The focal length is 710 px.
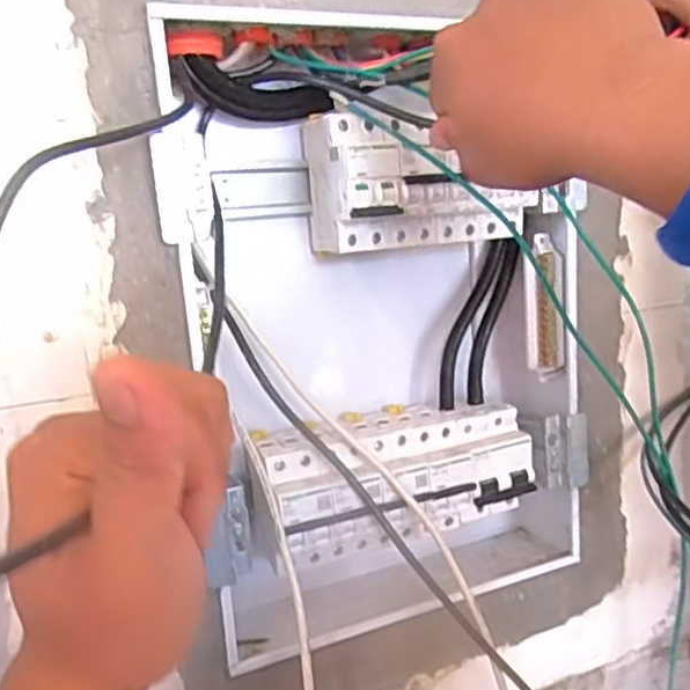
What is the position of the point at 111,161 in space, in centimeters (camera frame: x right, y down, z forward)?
(-12.5, -9.8, 38.9)

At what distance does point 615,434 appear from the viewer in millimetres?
558

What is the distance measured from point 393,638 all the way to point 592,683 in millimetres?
202

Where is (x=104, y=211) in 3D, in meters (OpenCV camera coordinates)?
(-0.129, -0.072, 0.389)

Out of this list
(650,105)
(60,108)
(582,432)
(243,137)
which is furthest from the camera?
(582,432)

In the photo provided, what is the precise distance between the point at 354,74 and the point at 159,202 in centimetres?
14.6

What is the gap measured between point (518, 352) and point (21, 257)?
369 mm

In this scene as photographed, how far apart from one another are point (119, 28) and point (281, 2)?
3.65 inches

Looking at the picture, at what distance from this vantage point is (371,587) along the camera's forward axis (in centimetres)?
49.3

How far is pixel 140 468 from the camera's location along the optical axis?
198 mm

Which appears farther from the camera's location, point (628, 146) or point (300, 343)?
point (300, 343)

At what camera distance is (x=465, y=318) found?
1.783ft

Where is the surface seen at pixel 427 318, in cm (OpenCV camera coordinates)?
(6.4, -2.0, 55.4)

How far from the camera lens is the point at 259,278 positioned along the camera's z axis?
1.634 feet

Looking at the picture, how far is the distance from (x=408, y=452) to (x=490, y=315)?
0.13 metres

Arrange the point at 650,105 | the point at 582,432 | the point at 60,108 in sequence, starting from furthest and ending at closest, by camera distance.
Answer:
the point at 582,432
the point at 60,108
the point at 650,105

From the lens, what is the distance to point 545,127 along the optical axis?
0.29 meters

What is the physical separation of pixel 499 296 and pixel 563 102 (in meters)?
0.28

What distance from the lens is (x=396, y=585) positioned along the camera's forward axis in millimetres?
499

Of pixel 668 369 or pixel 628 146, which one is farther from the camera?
pixel 668 369

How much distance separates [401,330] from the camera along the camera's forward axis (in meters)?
0.55

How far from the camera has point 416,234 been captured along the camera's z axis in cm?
48.2
